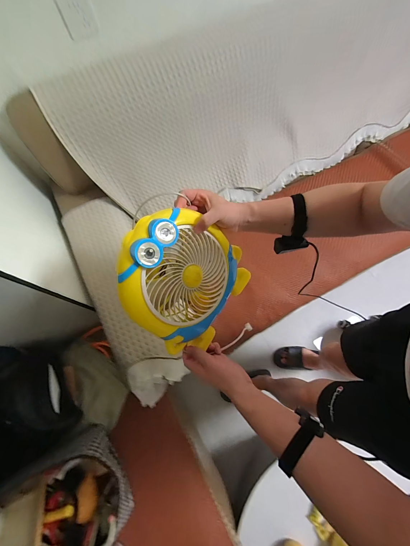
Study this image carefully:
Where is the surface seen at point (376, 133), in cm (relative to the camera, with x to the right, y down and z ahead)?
(98.8, -80.6, 132.9)

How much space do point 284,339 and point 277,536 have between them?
32.82 inches

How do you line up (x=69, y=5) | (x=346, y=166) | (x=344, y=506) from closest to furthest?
(x=344, y=506), (x=69, y=5), (x=346, y=166)

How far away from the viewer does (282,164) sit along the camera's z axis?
45.29 inches

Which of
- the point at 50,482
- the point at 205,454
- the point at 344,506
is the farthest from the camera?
the point at 205,454

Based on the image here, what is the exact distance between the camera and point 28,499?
674 millimetres

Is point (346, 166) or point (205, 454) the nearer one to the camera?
point (205, 454)

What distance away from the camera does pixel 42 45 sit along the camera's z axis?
2.254 feet

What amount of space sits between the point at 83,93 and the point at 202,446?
1380mm

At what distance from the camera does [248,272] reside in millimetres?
548

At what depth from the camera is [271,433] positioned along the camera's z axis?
353mm

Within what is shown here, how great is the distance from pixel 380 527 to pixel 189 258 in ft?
1.40

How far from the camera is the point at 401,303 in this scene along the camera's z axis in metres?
1.46

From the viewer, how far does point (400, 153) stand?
53.52 inches

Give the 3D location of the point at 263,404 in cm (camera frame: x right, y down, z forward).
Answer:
(9.9, 22.2, 38.9)

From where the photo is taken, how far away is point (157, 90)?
0.76m

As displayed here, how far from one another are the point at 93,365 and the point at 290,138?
132.2 cm

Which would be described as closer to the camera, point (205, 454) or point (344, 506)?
point (344, 506)

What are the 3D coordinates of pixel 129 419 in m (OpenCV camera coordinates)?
(-0.285, 0.551, 0.869)

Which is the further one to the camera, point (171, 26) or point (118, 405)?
point (171, 26)

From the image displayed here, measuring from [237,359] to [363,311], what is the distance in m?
0.91

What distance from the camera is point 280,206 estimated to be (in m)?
0.45

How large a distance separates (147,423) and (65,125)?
3.518ft
